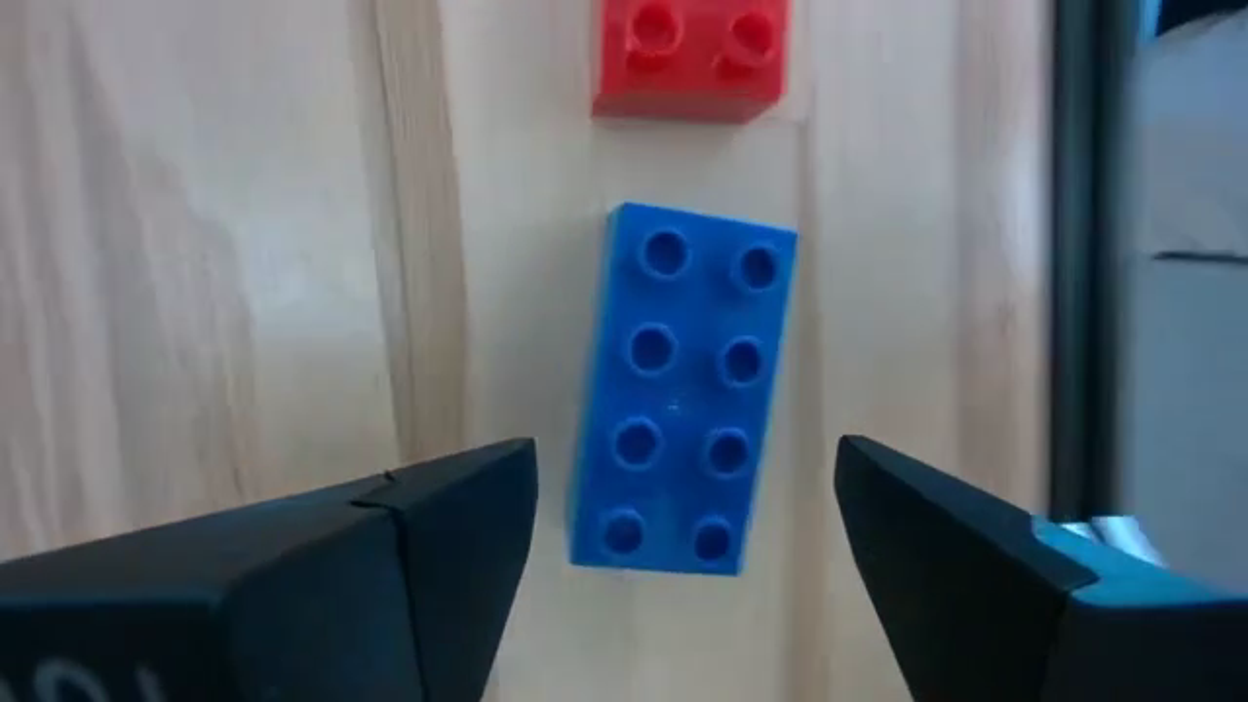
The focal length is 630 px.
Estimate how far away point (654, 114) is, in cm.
11.7
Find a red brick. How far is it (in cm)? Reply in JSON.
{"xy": [695, 55], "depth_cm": 10.1}
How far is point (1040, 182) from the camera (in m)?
0.137
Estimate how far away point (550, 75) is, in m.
0.117
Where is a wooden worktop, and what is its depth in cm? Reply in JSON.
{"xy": [215, 254], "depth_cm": 11.0}
